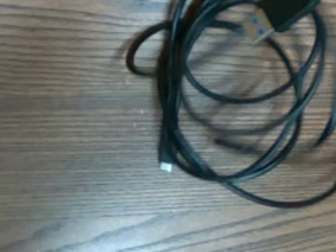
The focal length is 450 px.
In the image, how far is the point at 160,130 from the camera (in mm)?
324

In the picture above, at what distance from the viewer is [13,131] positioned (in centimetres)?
31.3

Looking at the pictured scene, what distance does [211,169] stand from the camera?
336 mm

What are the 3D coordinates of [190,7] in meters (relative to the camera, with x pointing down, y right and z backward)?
(-0.078, 0.015, -0.307)

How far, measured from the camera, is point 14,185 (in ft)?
1.057

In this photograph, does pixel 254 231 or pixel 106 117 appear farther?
pixel 254 231

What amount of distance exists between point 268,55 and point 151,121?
0.096 metres

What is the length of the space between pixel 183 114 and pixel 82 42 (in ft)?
0.272

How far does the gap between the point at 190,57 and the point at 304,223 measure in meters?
0.164

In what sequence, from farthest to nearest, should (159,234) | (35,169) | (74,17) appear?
1. (159,234)
2. (35,169)
3. (74,17)

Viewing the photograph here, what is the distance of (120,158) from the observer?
32.6 cm

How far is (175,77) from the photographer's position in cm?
31.3

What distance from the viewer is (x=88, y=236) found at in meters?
0.338

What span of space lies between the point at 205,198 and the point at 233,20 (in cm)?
13.2

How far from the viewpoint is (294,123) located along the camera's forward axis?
1.096 ft

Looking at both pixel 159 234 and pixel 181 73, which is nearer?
pixel 181 73

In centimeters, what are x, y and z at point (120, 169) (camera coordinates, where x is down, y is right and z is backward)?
(3.1, -3.3, -32.8)

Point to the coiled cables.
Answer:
(243, 89)
